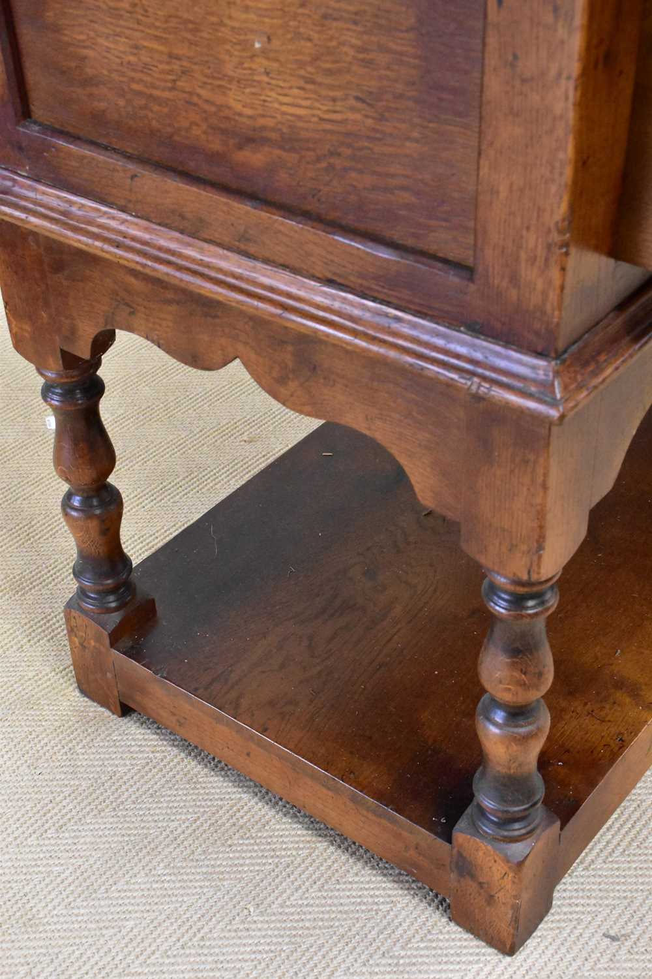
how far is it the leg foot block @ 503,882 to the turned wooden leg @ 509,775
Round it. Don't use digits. Nine centimetres
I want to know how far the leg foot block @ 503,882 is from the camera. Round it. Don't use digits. One hundred thirty-eight centimetres
